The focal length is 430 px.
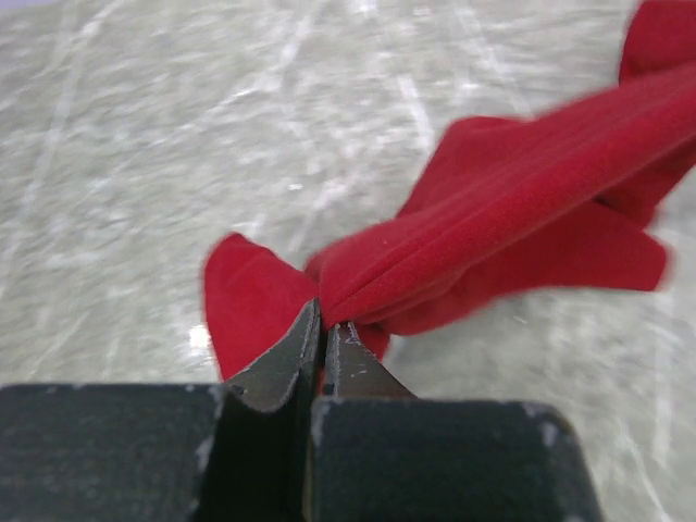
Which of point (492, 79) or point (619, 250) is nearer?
point (619, 250)

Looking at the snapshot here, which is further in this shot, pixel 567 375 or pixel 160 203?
pixel 160 203

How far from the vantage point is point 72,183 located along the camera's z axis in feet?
1.412

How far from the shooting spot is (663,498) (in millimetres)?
378

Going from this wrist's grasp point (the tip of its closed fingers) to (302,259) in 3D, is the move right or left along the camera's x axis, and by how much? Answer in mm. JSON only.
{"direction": "left", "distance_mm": 37}

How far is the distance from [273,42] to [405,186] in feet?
0.720

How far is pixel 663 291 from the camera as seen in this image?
416mm

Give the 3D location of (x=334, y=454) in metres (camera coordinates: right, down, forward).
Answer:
(-0.001, 0.014, 0.032)

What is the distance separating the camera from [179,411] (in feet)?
0.107

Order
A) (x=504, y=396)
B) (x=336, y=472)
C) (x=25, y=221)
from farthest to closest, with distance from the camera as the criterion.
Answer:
(x=25, y=221), (x=504, y=396), (x=336, y=472)

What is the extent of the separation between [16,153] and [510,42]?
0.543 meters

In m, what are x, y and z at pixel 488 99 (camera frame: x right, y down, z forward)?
(0.154, -0.177, 0.457)

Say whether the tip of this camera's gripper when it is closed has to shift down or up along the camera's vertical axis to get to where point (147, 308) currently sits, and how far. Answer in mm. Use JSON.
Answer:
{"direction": "down", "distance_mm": 25}

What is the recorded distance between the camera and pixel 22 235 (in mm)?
418

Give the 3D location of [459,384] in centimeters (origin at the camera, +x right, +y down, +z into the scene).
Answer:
(10.5, 11.2, 39.5)

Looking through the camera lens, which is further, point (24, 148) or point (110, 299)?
point (24, 148)

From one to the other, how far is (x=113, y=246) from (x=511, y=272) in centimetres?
38.5

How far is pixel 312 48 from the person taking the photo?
0.467 metres

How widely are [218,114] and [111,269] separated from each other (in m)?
0.191

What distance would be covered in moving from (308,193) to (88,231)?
222 millimetres

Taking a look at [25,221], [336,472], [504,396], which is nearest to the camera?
[336,472]

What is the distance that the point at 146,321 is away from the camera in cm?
40.3

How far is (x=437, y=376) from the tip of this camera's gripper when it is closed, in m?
0.277

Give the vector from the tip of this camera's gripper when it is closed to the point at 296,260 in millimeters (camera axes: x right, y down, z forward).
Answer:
(-43, -21, 269)

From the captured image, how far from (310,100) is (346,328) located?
389mm

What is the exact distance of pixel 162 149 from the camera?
440 millimetres

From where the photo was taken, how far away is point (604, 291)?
415mm
